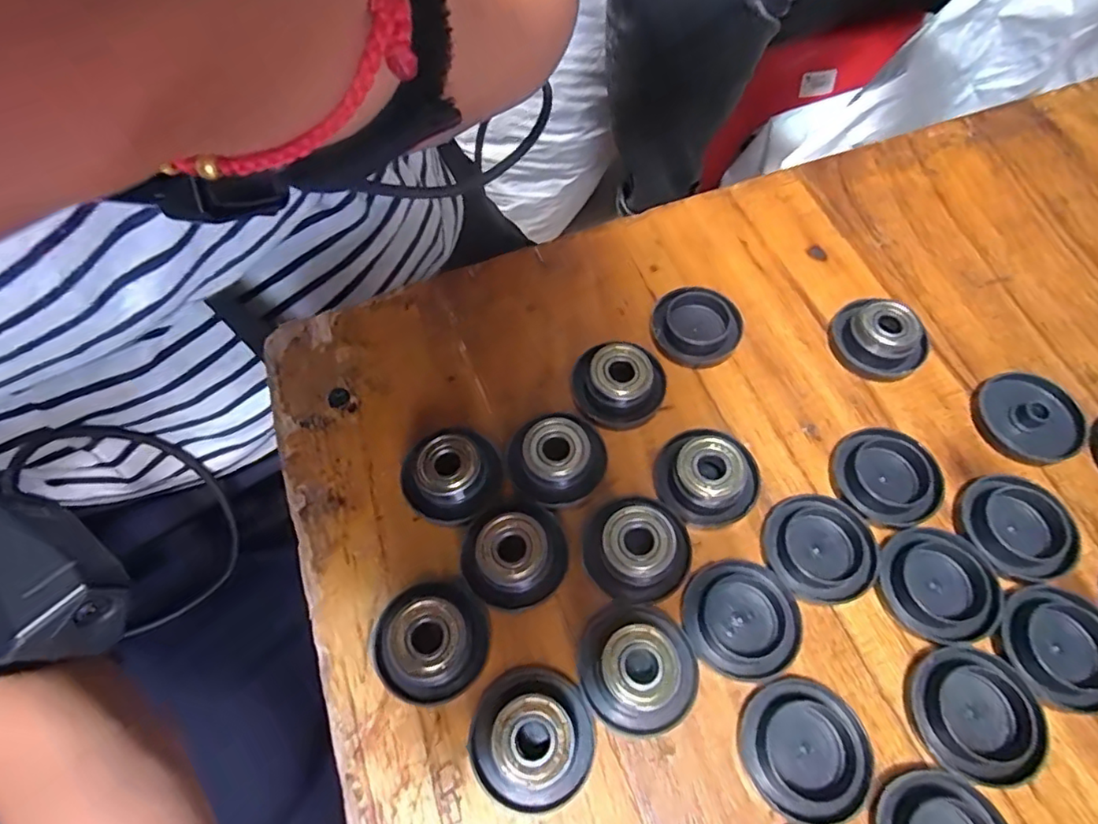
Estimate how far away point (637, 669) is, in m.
0.152
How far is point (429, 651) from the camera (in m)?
0.157
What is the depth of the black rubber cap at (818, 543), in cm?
17.9
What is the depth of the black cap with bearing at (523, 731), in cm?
15.4
